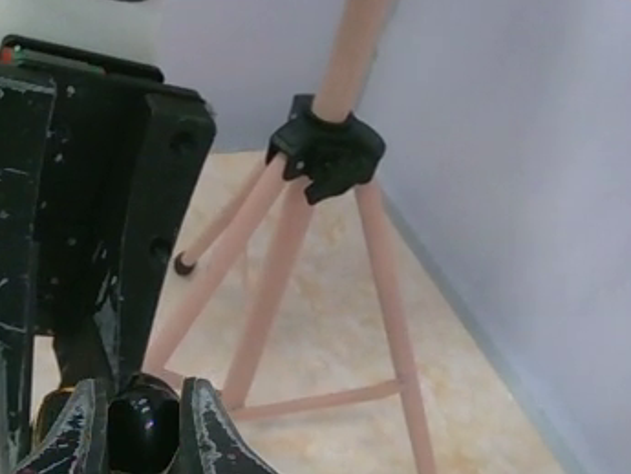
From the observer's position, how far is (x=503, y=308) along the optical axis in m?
0.772

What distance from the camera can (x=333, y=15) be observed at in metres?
0.894

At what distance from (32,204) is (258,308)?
1.036 ft

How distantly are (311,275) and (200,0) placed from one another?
0.972 ft

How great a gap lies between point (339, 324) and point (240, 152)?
25.5 centimetres

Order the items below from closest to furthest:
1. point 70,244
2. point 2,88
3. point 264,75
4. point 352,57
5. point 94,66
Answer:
1. point 2,88
2. point 94,66
3. point 70,244
4. point 352,57
5. point 264,75

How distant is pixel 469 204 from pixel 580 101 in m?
0.153

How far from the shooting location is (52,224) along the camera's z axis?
0.773 feet

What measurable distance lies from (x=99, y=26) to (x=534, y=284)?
0.585m

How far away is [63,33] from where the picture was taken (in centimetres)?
21.7

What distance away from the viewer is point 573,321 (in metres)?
0.704

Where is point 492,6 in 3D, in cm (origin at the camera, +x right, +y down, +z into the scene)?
(15.4, -20.6, 76.7)

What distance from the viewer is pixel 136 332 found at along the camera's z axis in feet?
0.732

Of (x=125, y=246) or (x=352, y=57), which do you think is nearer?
(x=125, y=246)

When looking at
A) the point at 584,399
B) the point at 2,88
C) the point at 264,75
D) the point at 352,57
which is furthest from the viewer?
the point at 264,75

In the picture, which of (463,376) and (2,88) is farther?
(463,376)

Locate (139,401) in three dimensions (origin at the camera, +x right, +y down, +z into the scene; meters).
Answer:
(-0.031, 0.029, 0.136)

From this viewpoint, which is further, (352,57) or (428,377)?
(428,377)

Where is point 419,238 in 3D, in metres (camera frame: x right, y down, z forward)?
(0.105, 0.003, 0.867)

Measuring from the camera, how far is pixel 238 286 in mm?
728

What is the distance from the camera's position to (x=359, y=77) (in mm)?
407

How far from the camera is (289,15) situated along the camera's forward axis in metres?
0.865

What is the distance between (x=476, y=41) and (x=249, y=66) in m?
0.241
